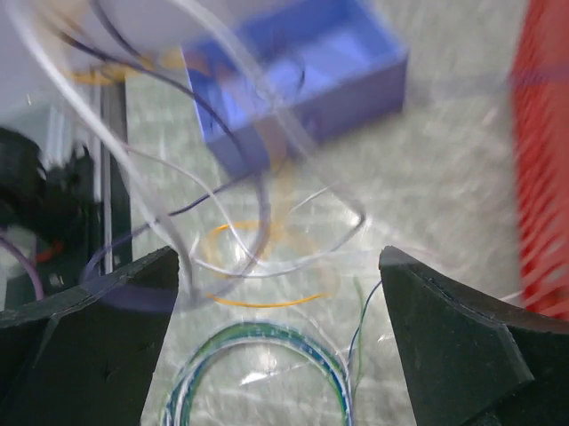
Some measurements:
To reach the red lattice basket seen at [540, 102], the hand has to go right.
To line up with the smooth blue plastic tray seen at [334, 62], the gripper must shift right.
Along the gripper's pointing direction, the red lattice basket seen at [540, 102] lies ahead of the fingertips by 15.1 cm.
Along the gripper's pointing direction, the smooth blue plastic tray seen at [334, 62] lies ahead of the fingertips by 37.1 cm.
